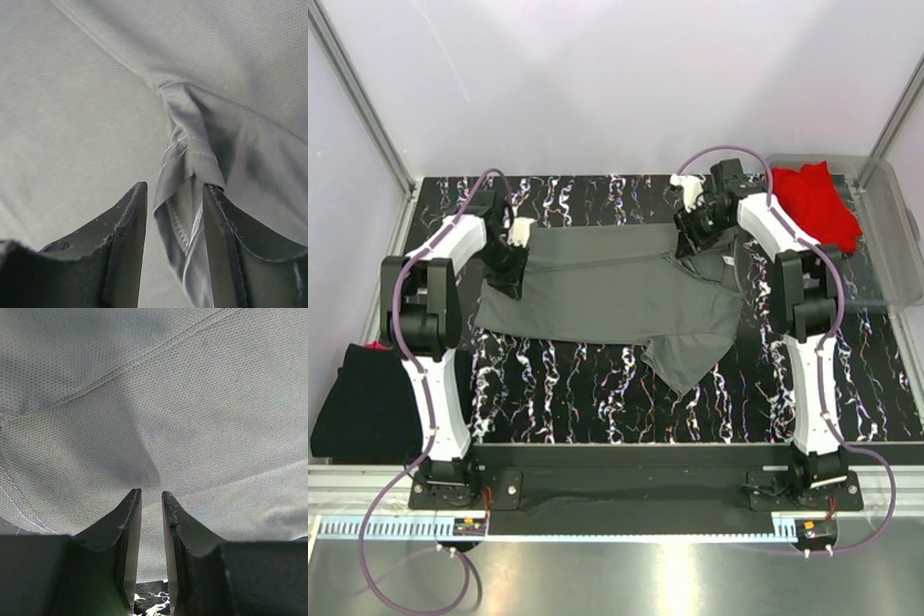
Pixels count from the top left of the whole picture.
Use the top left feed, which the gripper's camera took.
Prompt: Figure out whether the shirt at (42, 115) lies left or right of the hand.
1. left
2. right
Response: 1

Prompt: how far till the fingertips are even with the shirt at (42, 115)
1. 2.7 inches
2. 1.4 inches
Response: 1

